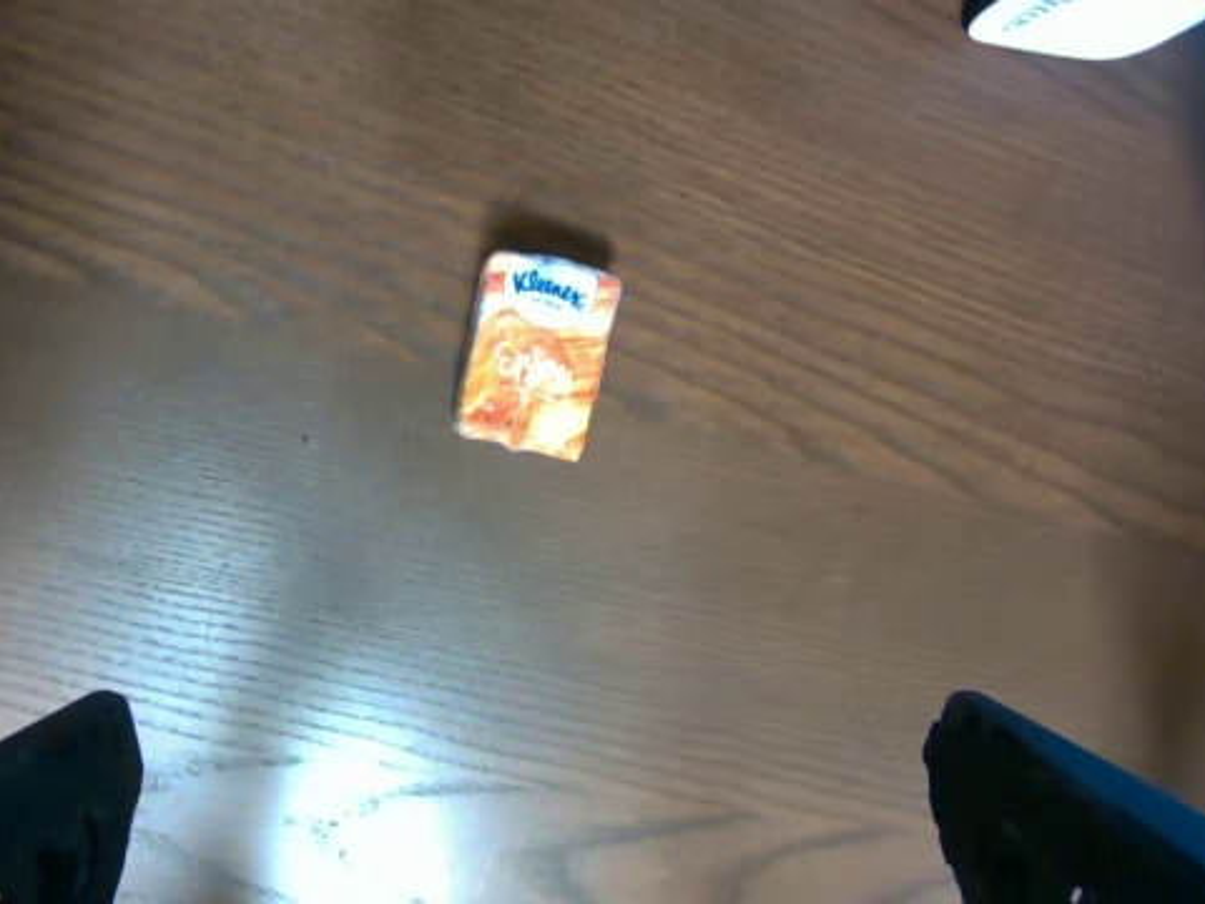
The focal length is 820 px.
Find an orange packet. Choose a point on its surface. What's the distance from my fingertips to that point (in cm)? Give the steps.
Where the fingertips would meet: pixel (519, 742), depth ≈ 9.5 cm
Orange packet: pixel (551, 300), depth ≈ 31.1 cm
Forward = object depth - fingertip depth = 31.1 - 9.5 = 21.6 cm
Right of the fingertips ≈ 1.0 cm
Down from the fingertips ≈ -9.2 cm
Straight-line distance = sqrt(forward^2 + right^2 + down^2) = sqrt(21.6^2 + 1.0^2 + (-9.2)^2) = 23.5 cm
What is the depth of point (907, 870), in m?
0.433
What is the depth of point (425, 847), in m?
0.376
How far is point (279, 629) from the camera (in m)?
0.345
